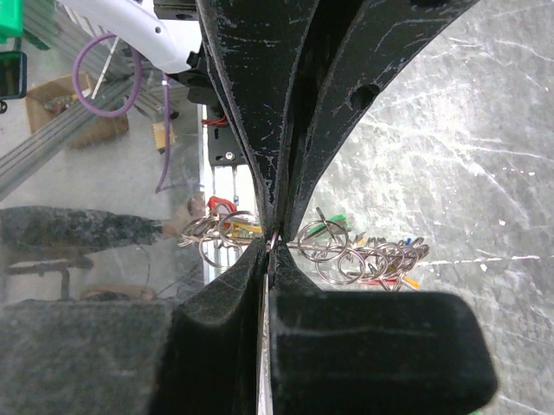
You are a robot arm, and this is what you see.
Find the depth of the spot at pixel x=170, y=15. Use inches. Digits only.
4.6
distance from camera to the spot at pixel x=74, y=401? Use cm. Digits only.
3.1
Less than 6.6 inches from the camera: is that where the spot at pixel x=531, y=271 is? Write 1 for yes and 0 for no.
0
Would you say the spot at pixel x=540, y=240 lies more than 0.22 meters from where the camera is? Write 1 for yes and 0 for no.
1
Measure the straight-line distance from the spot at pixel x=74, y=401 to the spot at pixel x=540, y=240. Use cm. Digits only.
49.7
